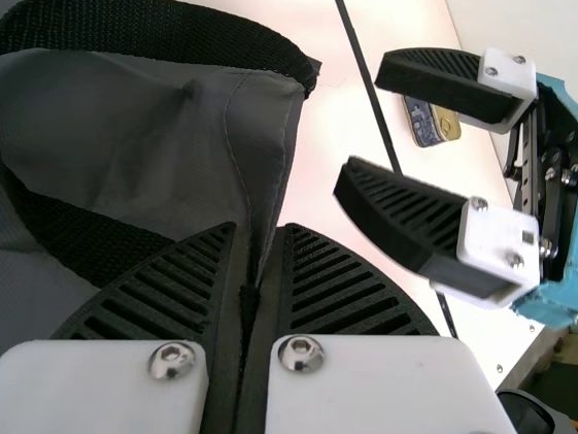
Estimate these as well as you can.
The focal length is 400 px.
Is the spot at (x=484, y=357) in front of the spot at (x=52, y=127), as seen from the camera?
No.
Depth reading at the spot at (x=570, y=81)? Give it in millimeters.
648
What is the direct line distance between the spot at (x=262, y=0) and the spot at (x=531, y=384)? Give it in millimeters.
2219
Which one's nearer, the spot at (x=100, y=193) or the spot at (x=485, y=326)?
spot at (x=100, y=193)
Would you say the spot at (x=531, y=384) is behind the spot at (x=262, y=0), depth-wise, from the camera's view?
Yes.
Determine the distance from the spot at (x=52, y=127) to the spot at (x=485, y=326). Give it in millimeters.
655
